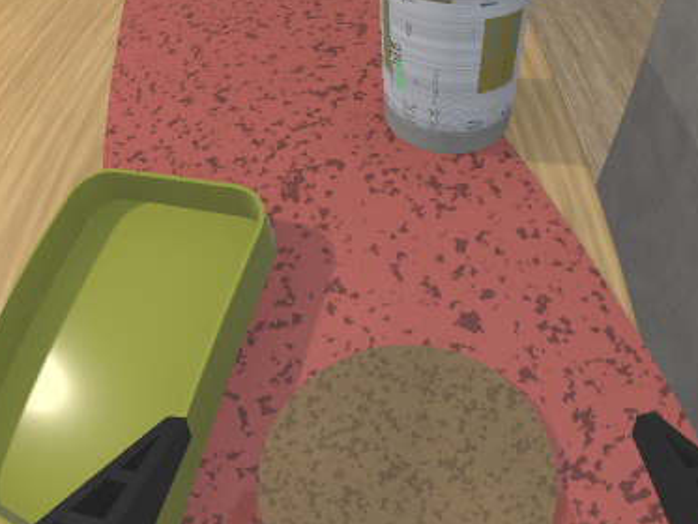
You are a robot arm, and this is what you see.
tool-frame move to the coaster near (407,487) ... Left 0 centimetres, down 6 centimetres and forward 4 centimetres
tool-frame move to pixel (268,105) ... Left 8 centimetres, up 5 centimetres and forward 21 centimetres
tool-frame move to the bottle ... Right 2 centimetres, up 10 centimetres and forward 12 centimetres
